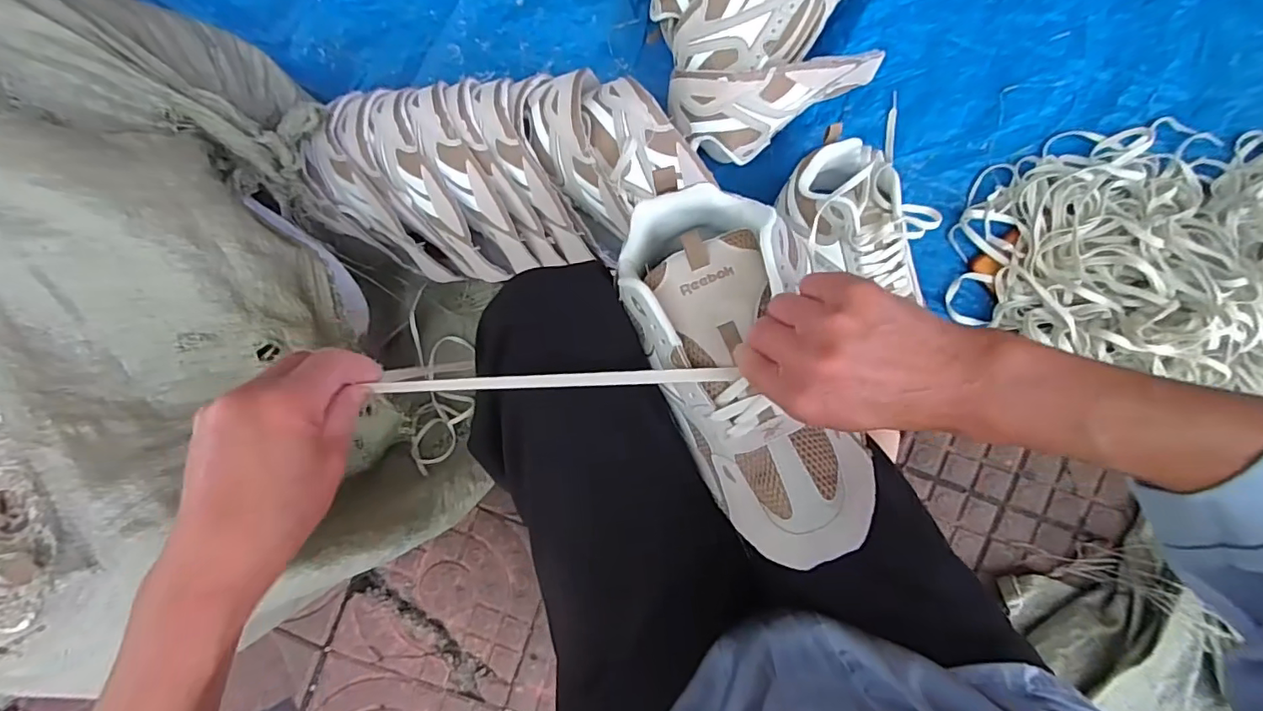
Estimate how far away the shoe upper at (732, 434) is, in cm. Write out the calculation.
Edge pixels: (672, 192), (815, 568)
True size: about 25.5 cm
Size in pixels = sqrt((815 - 672)^2 + (568 - 192)^2) = 402 px
Focal length: about 550 px
Distance = focal length * true size / size in pixels = 550 * 25.5 / 402 = 34.9 cm
